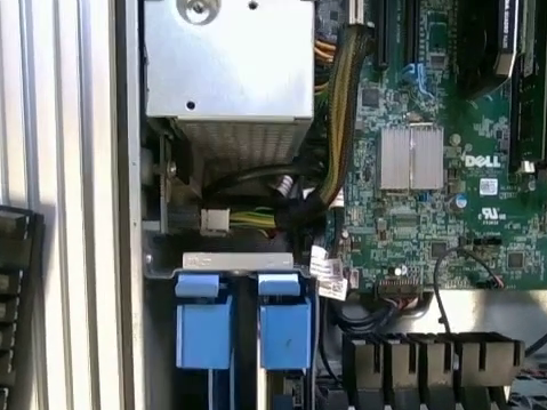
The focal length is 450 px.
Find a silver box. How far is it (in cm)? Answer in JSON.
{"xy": [230, 55], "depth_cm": 16.6}
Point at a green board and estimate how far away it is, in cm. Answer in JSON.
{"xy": [539, 219], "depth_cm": 32.7}
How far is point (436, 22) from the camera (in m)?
0.31
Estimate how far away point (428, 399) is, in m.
0.25
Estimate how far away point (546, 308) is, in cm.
34.4
